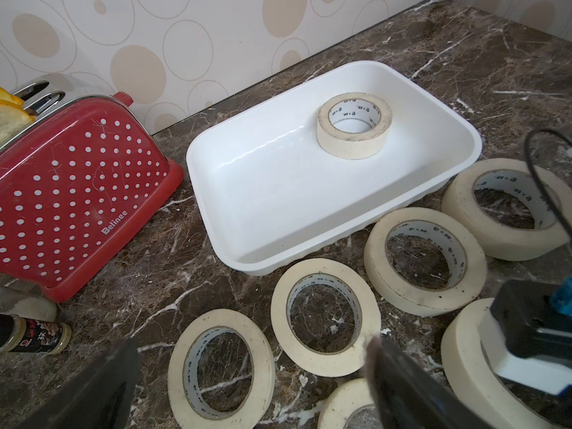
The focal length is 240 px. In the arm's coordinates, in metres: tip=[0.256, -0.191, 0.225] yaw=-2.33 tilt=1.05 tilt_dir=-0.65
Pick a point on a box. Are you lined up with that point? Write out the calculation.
Box: pixel (264, 193)
Going straight down, the gripper lands at: (290, 368)
Gap right in the image ≈ -0.022 m
Gap up in the image ≈ 0.232 m
Image right, in the arm's axes = (cos(yaw), sin(yaw)) = (cos(-2.33), sin(-2.33)) = (-0.688, -0.725)
Image up, in the arm's axes = (-sin(yaw), cos(yaw)) = (0.725, -0.688)
Move = gap right · image right + gap up · image up = -0.022 · (-0.688, -0.725) + 0.232 · (0.725, -0.688) = (0.183, -0.144) m
Target = tip + move = (0.256, -0.191) + (0.183, -0.144) = (0.439, -0.335) m
Distance to move = √(0.183² + (-0.144)²) = 0.233 m
Lined up (within 0.02 m)? 0.233 ≥ 0.02, so no
